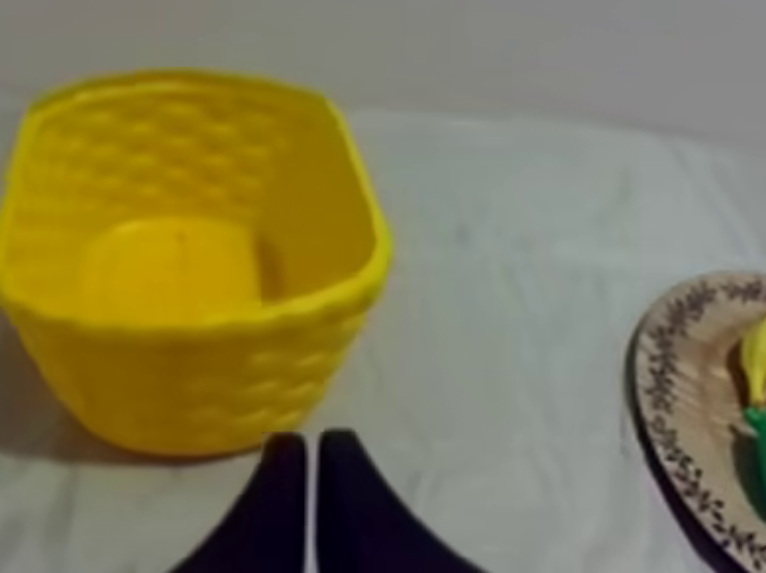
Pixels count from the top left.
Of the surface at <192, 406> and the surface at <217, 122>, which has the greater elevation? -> The surface at <217, 122>.
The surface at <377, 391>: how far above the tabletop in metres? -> 0.000 metres.
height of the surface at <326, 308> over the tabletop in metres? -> 0.110 metres.
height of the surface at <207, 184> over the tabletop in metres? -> 0.032 metres.
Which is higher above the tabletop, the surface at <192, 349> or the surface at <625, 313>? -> The surface at <192, 349>.
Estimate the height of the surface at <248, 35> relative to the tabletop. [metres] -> 0.063 metres.
